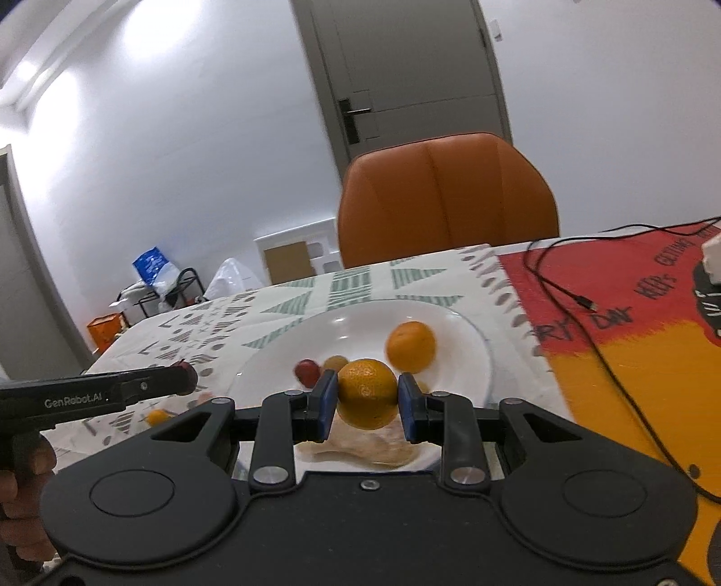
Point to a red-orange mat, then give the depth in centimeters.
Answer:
[631, 325], 25.4 centimeters

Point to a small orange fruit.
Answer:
(157, 416)

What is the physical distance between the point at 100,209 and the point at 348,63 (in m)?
1.826

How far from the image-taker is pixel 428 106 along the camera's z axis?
140.7cm

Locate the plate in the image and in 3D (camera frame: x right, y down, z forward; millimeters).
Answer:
(469, 338), at (75, 31, 248)

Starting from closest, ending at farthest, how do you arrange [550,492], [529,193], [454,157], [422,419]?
[550,492]
[422,419]
[529,193]
[454,157]

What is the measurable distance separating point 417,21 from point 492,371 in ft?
5.569

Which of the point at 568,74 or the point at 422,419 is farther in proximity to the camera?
the point at 568,74

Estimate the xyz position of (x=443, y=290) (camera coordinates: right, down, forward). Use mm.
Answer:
(85, -8, 388)

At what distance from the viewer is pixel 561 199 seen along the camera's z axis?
3.735 ft

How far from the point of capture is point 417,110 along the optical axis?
4.662 feet

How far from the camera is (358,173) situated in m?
0.677

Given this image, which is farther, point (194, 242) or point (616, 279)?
point (194, 242)

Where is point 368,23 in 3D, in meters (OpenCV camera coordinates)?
(-0.008, -1.312, 1.216)

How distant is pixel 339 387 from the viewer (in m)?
0.127

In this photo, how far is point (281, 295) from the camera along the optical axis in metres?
0.492

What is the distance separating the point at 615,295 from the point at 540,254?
14.1cm

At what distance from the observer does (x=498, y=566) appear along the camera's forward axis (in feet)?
0.111

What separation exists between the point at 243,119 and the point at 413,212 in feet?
4.216

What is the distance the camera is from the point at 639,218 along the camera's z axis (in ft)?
2.212
